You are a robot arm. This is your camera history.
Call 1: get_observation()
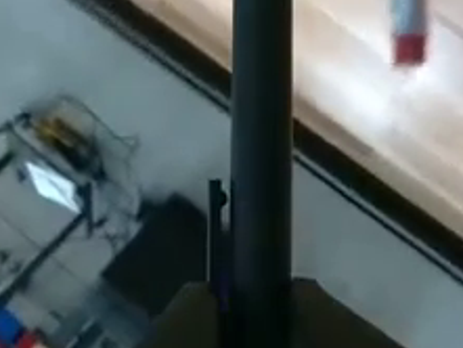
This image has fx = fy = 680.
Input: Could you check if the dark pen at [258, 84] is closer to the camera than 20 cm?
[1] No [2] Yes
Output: 2
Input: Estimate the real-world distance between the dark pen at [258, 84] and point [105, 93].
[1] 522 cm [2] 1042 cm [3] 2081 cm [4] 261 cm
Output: 4
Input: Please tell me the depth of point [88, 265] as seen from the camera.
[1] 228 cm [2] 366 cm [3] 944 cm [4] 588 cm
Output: 2
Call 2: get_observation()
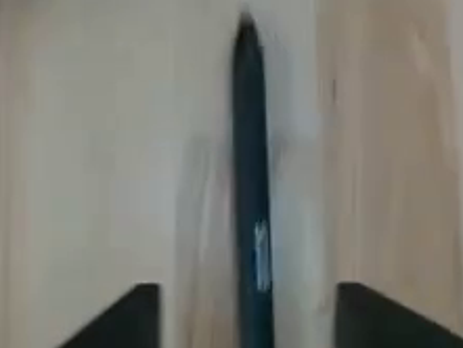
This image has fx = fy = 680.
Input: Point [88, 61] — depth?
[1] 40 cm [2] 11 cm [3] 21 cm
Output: 3
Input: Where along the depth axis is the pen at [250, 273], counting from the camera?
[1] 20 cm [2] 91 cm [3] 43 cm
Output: 1
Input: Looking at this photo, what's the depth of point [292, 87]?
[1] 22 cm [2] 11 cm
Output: 1
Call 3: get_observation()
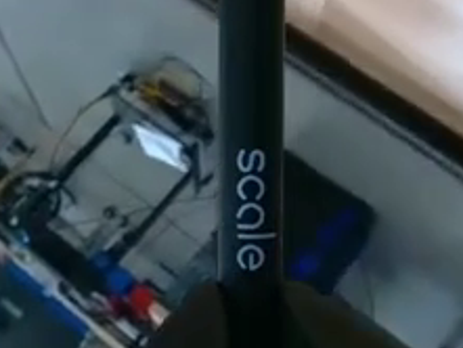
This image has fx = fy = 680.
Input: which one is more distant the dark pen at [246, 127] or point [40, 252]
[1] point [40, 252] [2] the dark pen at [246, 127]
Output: 1
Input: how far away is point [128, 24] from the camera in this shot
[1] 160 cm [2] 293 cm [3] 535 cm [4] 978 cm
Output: 2
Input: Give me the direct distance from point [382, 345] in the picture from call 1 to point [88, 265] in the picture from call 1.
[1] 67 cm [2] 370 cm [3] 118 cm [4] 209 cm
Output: 2
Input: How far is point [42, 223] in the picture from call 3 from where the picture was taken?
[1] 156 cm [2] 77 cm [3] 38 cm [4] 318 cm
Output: 4
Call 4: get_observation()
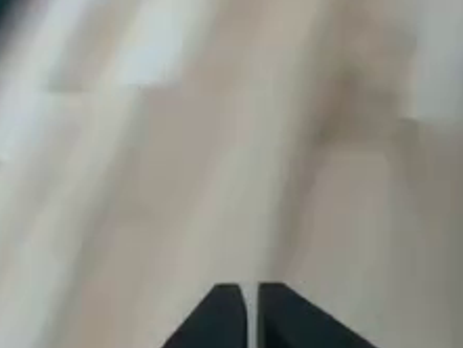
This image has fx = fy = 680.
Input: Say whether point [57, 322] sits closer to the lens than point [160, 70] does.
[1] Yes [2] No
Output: 1
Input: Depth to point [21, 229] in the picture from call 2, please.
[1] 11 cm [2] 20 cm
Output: 2
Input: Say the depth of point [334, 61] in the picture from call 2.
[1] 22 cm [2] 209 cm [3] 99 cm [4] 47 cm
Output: 1
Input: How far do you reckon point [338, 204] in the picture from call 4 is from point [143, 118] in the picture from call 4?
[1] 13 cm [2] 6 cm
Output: 1
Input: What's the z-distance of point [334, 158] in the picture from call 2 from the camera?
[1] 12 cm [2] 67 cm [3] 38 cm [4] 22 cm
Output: 4
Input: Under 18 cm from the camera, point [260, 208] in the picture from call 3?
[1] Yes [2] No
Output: 1
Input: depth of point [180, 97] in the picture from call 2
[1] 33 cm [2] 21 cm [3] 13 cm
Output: 2
